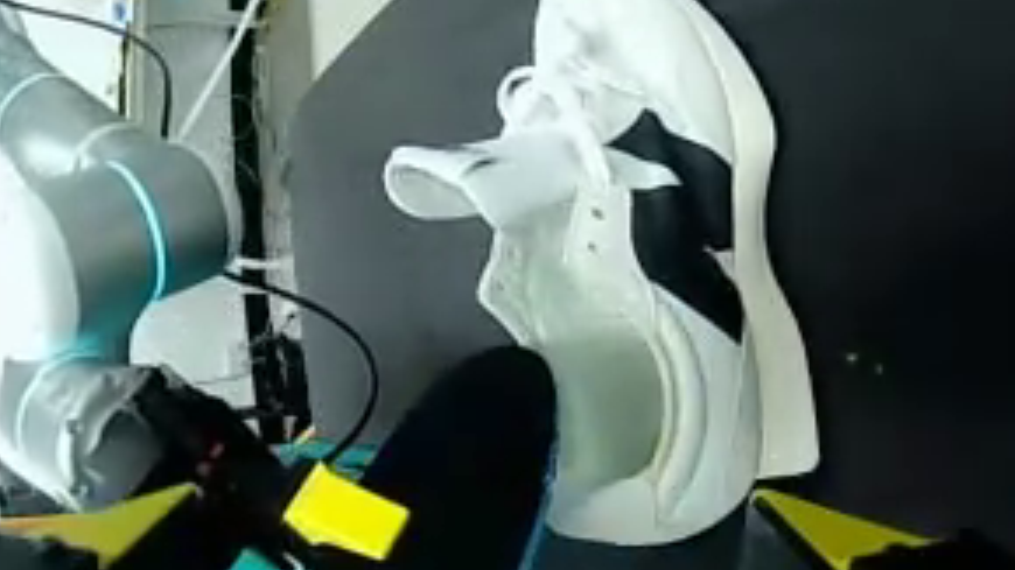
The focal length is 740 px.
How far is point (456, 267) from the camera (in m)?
0.565
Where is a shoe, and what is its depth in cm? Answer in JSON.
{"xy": [614, 190], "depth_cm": 29.3}
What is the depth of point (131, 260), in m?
0.395
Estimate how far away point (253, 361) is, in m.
3.270
